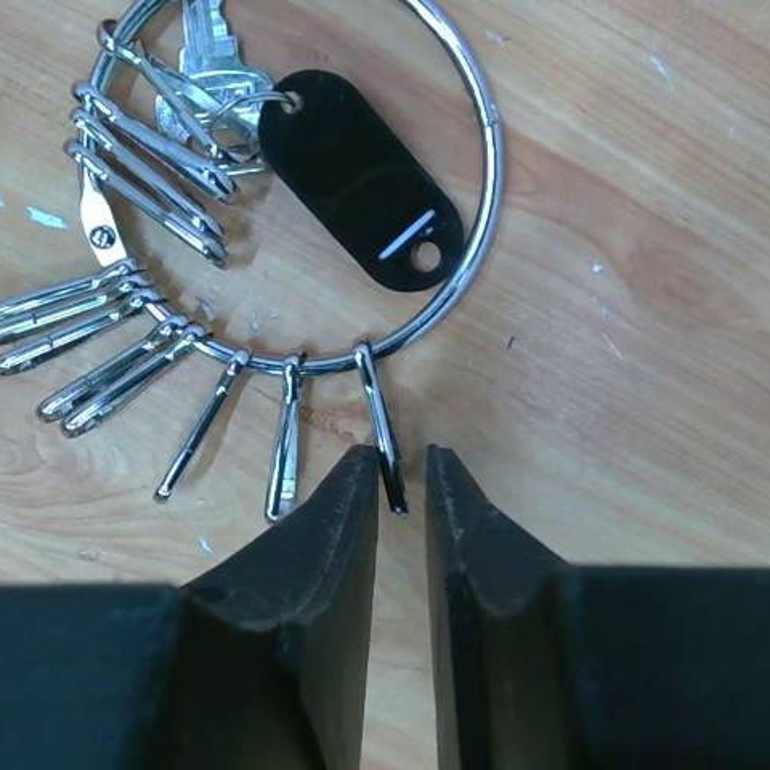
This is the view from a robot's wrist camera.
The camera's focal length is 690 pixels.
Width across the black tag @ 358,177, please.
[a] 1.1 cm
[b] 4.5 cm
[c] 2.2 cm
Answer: c
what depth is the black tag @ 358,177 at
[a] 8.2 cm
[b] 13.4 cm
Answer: b
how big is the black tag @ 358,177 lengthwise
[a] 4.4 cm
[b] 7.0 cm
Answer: a
